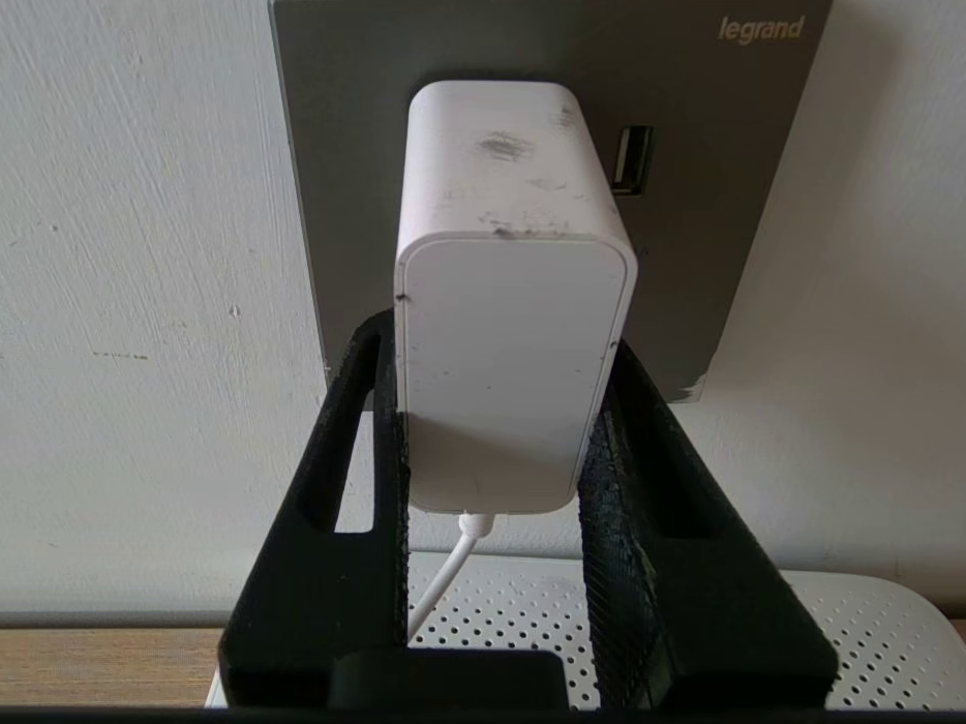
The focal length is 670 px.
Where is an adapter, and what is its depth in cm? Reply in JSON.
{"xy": [503, 291], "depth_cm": 8.7}
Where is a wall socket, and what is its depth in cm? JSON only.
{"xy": [726, 238], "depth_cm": 13.8}
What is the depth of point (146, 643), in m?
0.243
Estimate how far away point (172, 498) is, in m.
0.212
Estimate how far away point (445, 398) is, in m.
0.100
